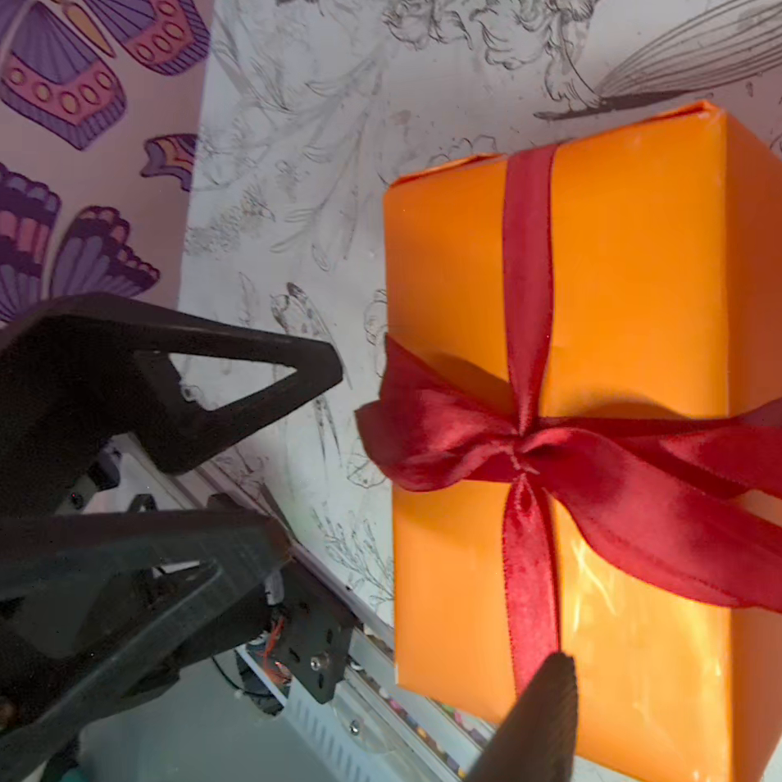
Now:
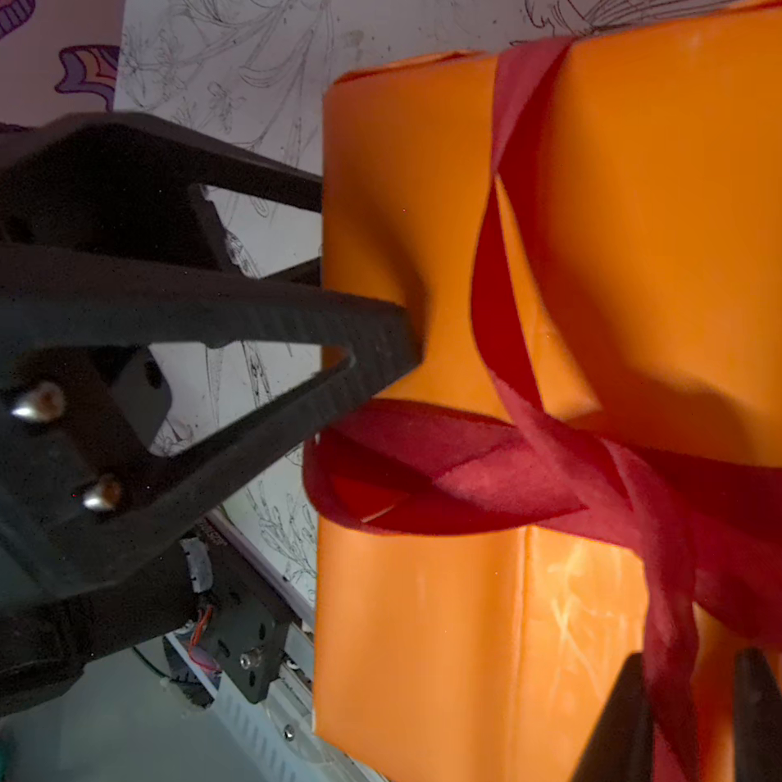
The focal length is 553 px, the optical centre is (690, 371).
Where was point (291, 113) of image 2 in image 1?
[348, 182]
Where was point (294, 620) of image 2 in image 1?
[357, 624]
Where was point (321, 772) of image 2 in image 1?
[384, 762]
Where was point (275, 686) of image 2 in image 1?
[340, 686]
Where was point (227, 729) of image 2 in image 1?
[297, 732]
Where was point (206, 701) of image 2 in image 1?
[276, 709]
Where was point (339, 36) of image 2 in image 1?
[389, 117]
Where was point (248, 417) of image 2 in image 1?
moved
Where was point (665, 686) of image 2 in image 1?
moved
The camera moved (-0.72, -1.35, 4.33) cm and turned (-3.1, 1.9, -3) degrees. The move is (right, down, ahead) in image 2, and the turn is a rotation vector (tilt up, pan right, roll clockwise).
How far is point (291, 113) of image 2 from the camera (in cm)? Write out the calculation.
In image 1: (348, 182)
Lens distortion: small, but non-square pixels can throw off triangulation
Depth by eye ≈ 33.5 cm
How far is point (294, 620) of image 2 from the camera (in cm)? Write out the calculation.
In image 1: (357, 624)
Lens distortion: small, but non-square pixels can throw off triangulation
Depth by eye ≈ 35.7 cm
